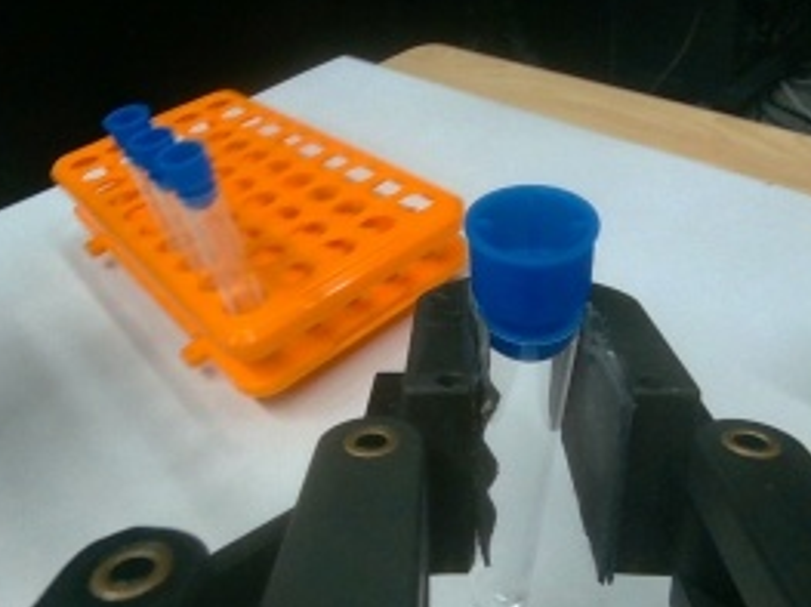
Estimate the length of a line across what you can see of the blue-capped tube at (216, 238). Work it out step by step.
True span ≈ 6.8 cm
Endpoints: (176, 147), (248, 310)
Apparent span = √((248 − 176)² + (310 − 147)²) = 178 px
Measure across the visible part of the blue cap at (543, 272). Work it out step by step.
True span ≈ 1.2 cm
Endpoints: (473, 272), (590, 272)
Apparent span = 590 − 473 = 117 px
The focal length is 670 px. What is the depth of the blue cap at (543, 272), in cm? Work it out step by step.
Distance from the camera = focal length × true span ÷ apparent span = 670 × 1.2 ÷ 117 = 6.9 cm
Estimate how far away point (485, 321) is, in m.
0.076
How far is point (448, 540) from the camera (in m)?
0.083
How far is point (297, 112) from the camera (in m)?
0.523
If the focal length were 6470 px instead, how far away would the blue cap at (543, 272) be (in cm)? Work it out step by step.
Distance from the camera = focal length × true span ÷ apparent span = 6470 × 1.2 ÷ 117 = 66.4 cm
